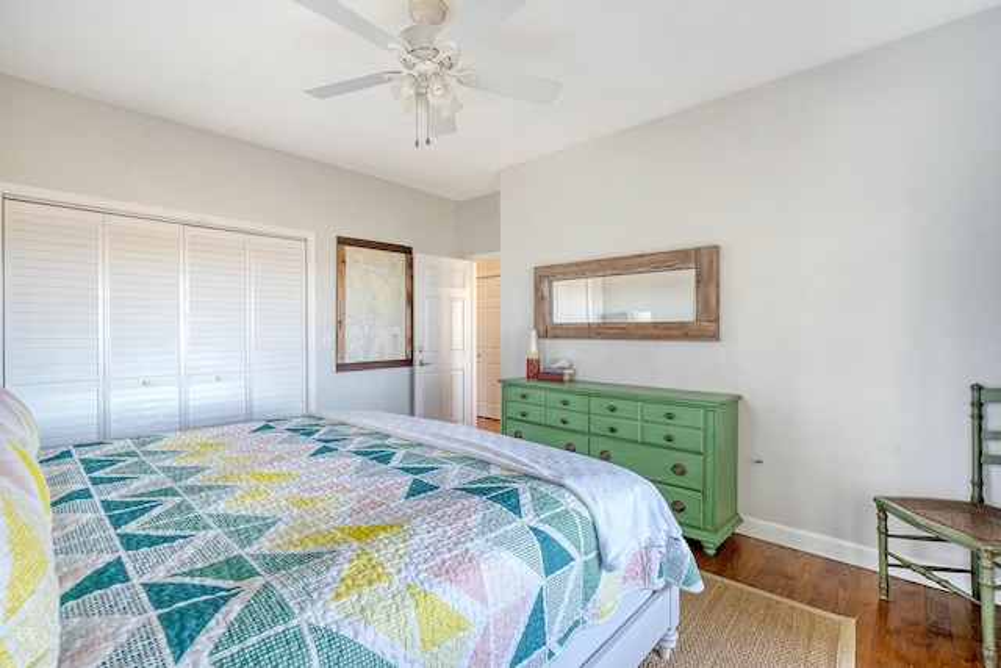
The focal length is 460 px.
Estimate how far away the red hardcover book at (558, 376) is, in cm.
342.4
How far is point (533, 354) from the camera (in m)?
3.645
